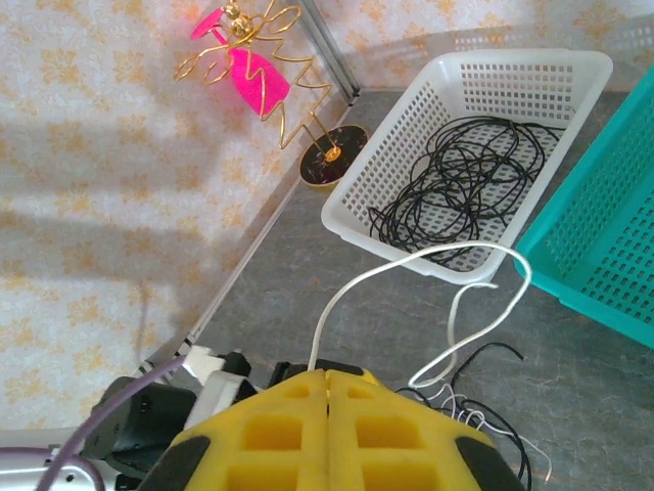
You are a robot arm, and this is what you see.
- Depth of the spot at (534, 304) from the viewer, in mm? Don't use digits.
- Four hundred seventy millimetres
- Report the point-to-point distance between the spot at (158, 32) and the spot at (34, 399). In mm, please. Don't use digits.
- Six hundred twenty-five millimetres
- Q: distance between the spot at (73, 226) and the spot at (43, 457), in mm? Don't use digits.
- Three hundred ninety-nine millimetres
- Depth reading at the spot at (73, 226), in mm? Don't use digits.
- Six hundred seventeen millimetres
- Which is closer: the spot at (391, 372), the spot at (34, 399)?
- The spot at (391, 372)
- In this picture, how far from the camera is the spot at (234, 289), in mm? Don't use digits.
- Seven hundred forty-two millimetres
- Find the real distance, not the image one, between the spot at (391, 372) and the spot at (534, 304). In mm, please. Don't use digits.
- One hundred ninety-three millimetres
